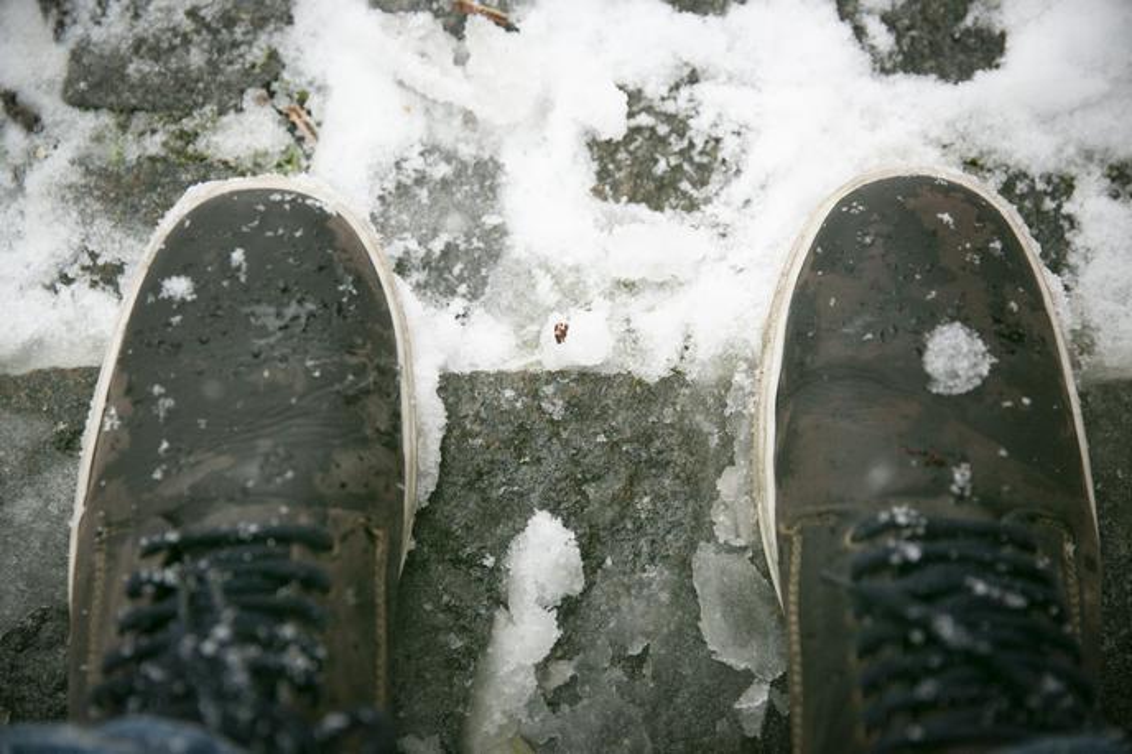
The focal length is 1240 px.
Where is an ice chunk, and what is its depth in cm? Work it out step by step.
Location: (741, 623)
Edge pixels: (716, 545), (760, 726)
Span in pixels = sqrt((760 - 716)^2 + (726 - 545)^2) = 186 px
Actual span ≈ 6.3 cm
Depth = focal length * actual span / span in pixels = 1240 * 6.3 / 186 = 42.0 cm
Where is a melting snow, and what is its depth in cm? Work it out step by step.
Location: (956, 359)
Edge pixels: (951, 323), (960, 394)
Span in pixels = sqrt((960 - 951)^2 + (394 - 323)^2) = 72 px
Actual span ≈ 2.2 cm
Depth = focal length * actual span / span in pixels = 1240 * 2.2 / 72 = 37.9 cm
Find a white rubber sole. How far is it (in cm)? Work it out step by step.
Location: (780, 341)
Edge pixels: (754, 460), (1017, 216)
Span in pixels = sqrt((1017 - 754)^2 + (460 - 216)^2) = 359 px
Actual span ≈ 11.9 cm
Depth = focal length * actual span / span in pixels = 1240 * 11.9 / 359 = 41.1 cm
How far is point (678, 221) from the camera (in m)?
0.430
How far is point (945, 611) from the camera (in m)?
0.356
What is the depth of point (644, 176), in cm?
43.3
